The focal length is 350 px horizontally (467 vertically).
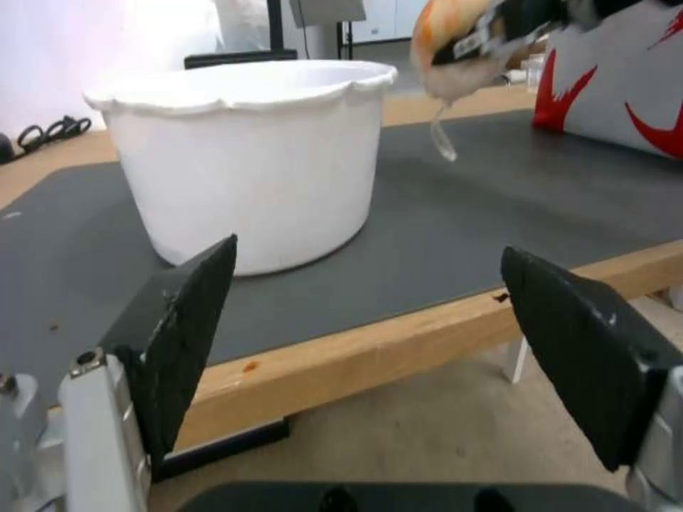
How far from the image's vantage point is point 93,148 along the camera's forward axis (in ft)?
1.839

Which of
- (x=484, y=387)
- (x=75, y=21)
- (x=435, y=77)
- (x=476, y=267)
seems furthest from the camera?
(x=484, y=387)

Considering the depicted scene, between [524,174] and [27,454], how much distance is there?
424 millimetres

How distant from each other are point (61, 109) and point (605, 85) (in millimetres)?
907

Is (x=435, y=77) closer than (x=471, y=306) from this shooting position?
No

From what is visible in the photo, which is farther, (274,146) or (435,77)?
(435,77)

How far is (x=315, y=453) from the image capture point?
103.6 cm

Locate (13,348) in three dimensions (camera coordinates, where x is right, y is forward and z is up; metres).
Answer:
(-0.187, 0.194, -0.040)

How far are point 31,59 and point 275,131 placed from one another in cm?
71.7

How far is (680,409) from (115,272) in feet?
0.988

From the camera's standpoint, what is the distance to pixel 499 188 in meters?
0.355

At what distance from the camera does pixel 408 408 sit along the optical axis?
1.143 m

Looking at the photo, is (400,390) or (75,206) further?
(400,390)

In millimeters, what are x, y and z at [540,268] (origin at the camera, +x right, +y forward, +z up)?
(61, 106, -3)

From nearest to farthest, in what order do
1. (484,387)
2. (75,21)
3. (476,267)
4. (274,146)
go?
(274,146) < (476,267) < (75,21) < (484,387)

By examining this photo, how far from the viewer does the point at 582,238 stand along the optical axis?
269 mm

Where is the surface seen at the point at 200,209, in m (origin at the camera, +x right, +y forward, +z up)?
(-0.089, 0.218, 0.022)

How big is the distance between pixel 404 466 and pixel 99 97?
100.7 cm

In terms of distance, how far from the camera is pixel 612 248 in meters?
0.254

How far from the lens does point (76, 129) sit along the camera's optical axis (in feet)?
2.111

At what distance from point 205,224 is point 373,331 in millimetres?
119

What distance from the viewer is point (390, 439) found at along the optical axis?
1.064m

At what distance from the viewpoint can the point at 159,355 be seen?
81mm
